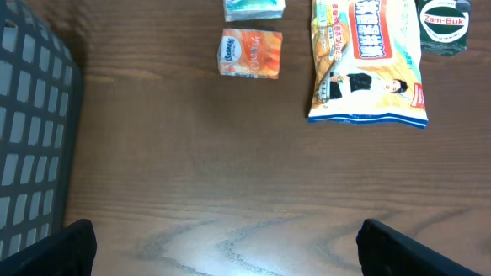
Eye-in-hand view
Reaching the small dark green packet at <443, 11> means the fingers travel 10.3 in to the right, 2.6 in up and 11.3 in forward.
Looking down the gripper's axis, the fingertips are behind the mint-green packet at <252, 2> by 11.7 in.
The side of the gripper that the mint-green packet at <252, 2> is on is the right.
